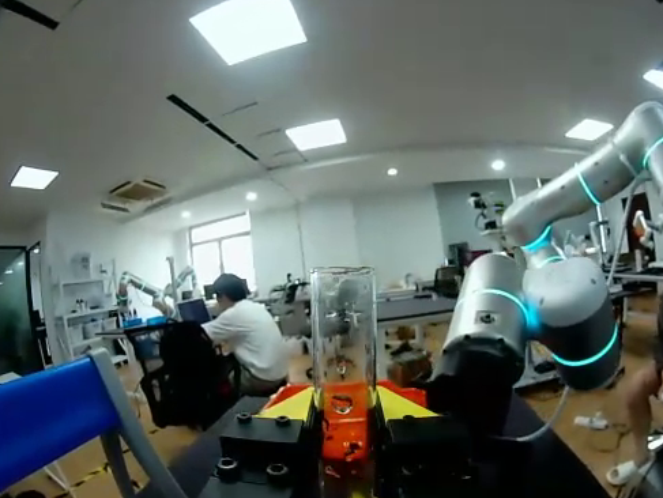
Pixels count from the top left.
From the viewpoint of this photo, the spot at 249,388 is one hundred sixty-six centimetres away.
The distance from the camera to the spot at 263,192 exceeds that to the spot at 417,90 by two hundred thirty-two centimetres.
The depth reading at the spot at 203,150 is two hundred ninety-seven centimetres.
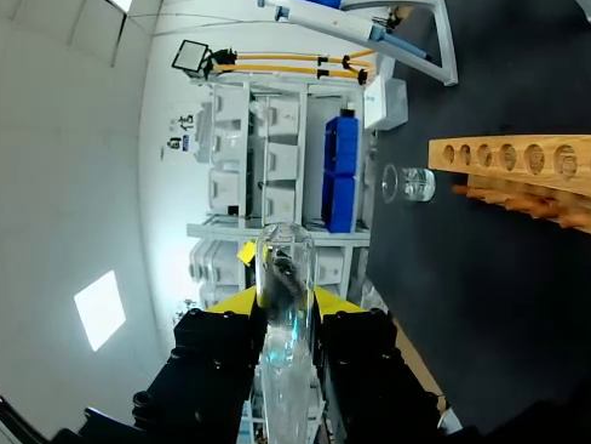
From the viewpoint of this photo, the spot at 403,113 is forty-eight centimetres away.
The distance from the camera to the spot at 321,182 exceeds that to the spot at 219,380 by two hundred thirty centimetres.
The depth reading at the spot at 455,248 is thirty-three centimetres.
